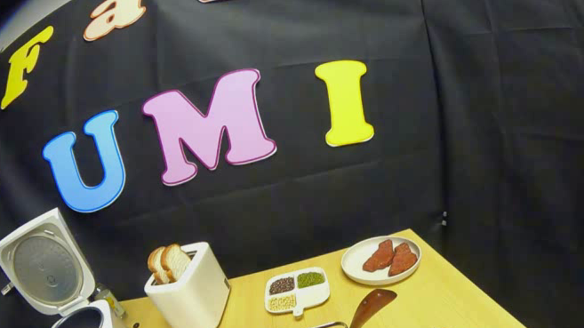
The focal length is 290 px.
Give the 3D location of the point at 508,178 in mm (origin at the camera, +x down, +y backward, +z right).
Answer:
(22, -677, 641)

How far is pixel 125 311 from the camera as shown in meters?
0.708

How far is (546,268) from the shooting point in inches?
20.85

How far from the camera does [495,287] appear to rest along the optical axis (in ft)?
2.391

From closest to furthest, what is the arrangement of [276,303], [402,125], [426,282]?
[426,282] < [276,303] < [402,125]

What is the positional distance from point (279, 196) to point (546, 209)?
0.803 metres

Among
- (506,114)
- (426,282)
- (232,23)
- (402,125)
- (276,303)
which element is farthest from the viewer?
(402,125)

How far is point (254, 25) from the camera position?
81.7cm

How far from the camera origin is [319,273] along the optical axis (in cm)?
66.4

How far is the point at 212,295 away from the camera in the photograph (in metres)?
0.594

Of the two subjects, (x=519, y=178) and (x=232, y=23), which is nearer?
(x=519, y=178)

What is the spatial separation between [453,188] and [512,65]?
21.88 inches

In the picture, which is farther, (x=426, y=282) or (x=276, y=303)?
(x=276, y=303)

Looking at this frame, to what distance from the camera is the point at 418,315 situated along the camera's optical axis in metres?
0.423

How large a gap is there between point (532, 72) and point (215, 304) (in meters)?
1.068

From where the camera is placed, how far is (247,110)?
2.761ft

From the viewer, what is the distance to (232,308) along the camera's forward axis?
24.32 inches

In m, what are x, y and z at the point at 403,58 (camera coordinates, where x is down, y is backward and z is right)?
(-0.441, -0.896, 0.361)

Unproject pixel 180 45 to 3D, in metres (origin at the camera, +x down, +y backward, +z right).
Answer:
(-0.433, -0.785, -0.371)

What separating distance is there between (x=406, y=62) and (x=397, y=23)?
0.185 meters

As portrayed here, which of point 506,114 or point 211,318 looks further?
point 506,114

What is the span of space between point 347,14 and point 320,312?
1.010 m

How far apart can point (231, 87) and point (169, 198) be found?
41.8 centimetres
